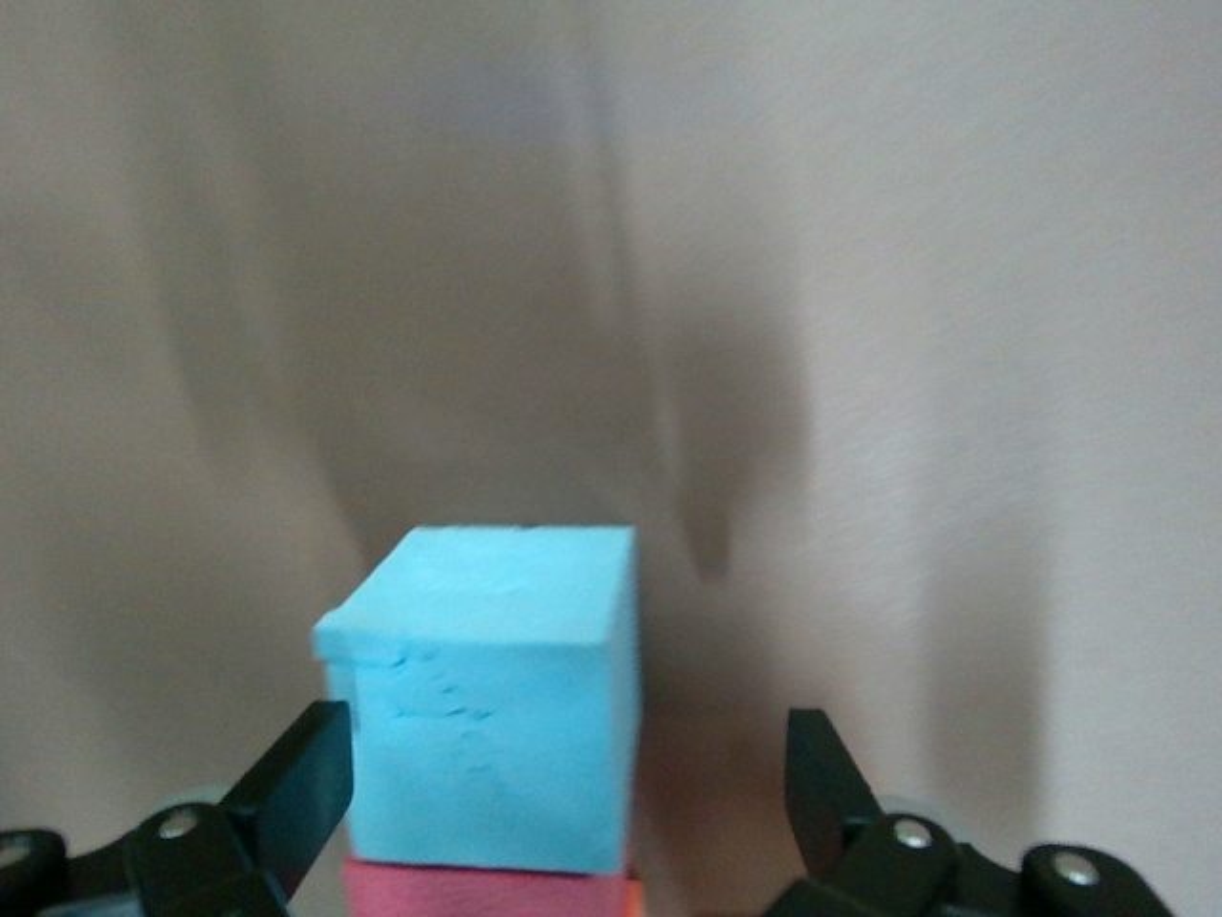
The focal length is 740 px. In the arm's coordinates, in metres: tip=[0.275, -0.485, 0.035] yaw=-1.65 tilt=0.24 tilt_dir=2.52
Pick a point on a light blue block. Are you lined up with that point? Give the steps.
Light blue block: pixel (487, 698)
Where the gripper would land: (570, 746)
Error right in the image ≈ -0.014 m
Error up in the image ≈ 0.021 m
Image right, in the arm's axes = (cos(yaw), sin(yaw)) = (cos(-1.65), sin(-1.65)) = (-0.079, -0.997)
Image up, in the arm's axes = (-sin(yaw), cos(yaw)) = (0.997, -0.079)
Move = error right · image right + error up · image up = -0.014 · (-0.079, -0.997) + 0.021 · (0.997, -0.079) = (0.022, 0.012) m
New position = tip + move = (0.275, -0.485) + (0.022, 0.012) = (0.297, -0.473) m
Length of the move = √(0.022² + 0.012²) = 0.025 m
Lined up (within 0.02 m)? 0.025 ≥ 0.02, so no
